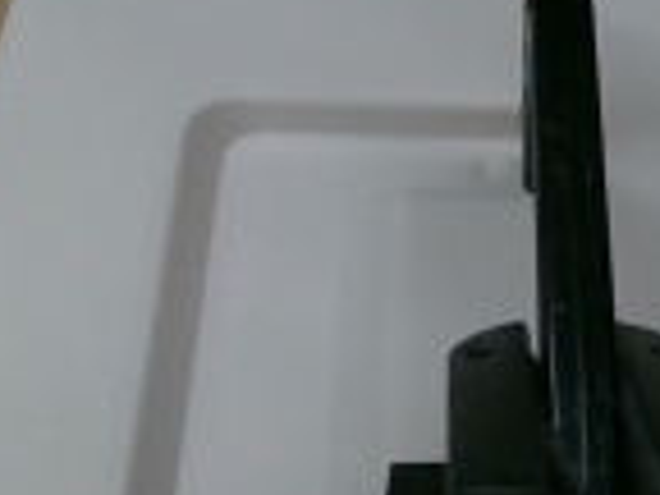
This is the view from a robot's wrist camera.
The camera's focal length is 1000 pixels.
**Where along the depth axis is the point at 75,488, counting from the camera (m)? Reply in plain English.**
In this image, the depth of the point at 75,488 is roughly 0.160 m.

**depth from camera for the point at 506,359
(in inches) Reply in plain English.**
In this image, the depth of the point at 506,359 is roughly 3.9 in.

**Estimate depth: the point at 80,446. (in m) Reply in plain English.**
The estimated depth of the point at 80,446 from the camera is 0.163 m.

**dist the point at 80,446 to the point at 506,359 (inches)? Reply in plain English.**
From the point at 80,446 to the point at 506,359 it is 3.5 in.

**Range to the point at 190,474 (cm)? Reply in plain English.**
The estimated depth of the point at 190,474 from the camera is 16.6 cm.

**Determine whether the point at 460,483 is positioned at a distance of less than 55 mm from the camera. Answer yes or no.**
No

